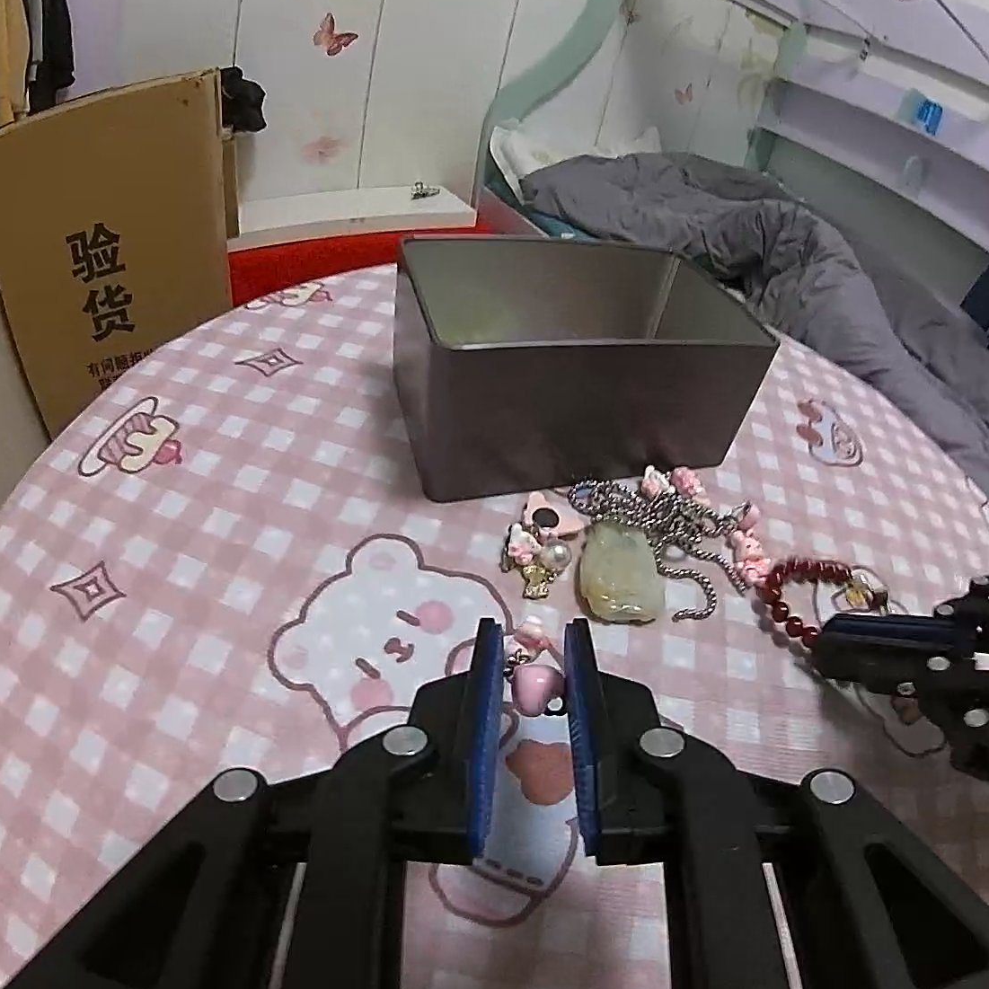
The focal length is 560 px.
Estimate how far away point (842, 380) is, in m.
0.352
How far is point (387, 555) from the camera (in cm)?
18.5
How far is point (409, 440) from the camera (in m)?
0.226
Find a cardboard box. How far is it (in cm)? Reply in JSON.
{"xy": [109, 251], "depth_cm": 65.3}
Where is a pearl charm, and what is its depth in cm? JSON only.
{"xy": [556, 554], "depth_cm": 19.3}
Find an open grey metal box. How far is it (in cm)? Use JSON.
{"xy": [585, 394], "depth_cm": 19.0}
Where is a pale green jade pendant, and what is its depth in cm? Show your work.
Pixel: (618, 583)
Opposite edges: (575, 572), (657, 572)
Span in the image = 657 − 575 = 82 px
Actual span ≈ 2.9 cm
Distance from the camera = focal length × actual span / span in the image = 560 × 2.9 / 82 = 19.8 cm
